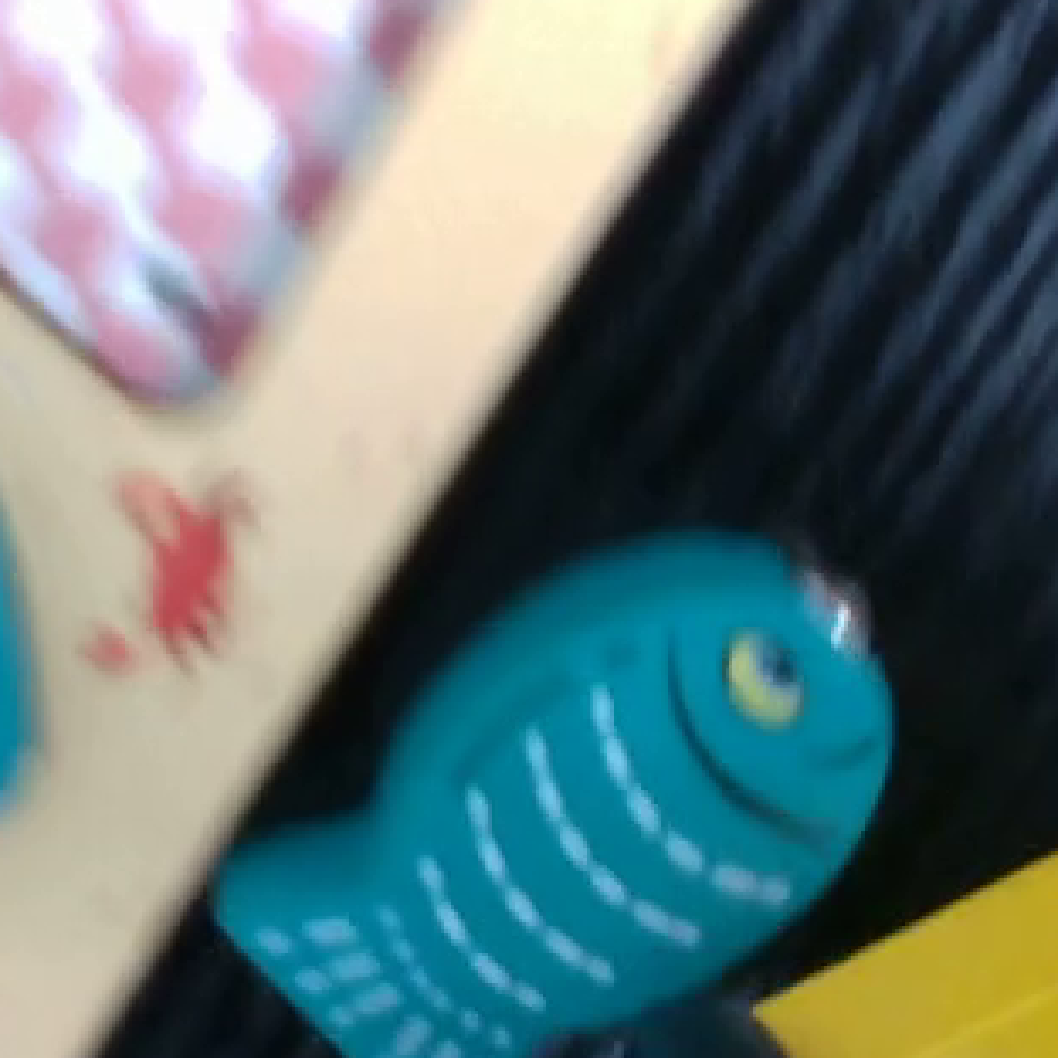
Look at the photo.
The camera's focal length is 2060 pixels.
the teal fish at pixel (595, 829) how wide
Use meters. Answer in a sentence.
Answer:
Width-wise, the teal fish at pixel (595, 829) comes in at 0.026 meters.
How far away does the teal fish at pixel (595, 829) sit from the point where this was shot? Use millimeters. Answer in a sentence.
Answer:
The depth of the teal fish at pixel (595, 829) is 128 millimeters.
